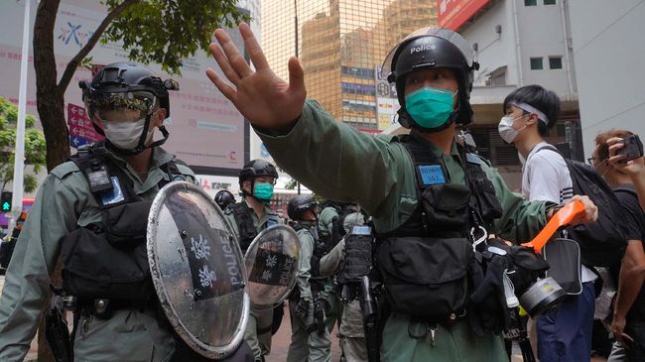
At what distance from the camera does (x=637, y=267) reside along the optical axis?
2949mm

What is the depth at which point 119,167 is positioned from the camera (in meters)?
2.37

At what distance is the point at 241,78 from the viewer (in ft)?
4.48

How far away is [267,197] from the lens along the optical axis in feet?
16.2

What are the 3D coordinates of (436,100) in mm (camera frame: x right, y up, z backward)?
(433, 306, -1933)

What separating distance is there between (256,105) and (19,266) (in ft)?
4.67

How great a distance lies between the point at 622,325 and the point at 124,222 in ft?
9.30

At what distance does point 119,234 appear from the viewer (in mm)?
2023

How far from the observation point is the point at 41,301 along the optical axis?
6.82ft

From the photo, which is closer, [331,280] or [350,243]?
[350,243]

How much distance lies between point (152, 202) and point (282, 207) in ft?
133

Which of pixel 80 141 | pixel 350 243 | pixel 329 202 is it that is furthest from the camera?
pixel 329 202

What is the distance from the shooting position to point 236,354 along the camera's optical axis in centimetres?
210

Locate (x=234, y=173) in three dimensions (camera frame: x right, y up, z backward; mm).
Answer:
(-6752, 610, -39031)

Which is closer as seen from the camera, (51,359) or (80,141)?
(51,359)

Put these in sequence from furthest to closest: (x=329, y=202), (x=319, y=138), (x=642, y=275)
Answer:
(x=329, y=202), (x=642, y=275), (x=319, y=138)

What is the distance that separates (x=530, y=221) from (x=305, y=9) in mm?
54827

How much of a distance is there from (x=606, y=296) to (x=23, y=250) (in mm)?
3352

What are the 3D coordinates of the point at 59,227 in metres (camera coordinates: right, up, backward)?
(-1.12, -0.20, -2.16)

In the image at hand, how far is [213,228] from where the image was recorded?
7.57 feet

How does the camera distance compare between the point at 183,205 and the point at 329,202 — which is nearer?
the point at 183,205

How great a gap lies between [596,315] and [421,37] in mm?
2454

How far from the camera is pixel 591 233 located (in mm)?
2727
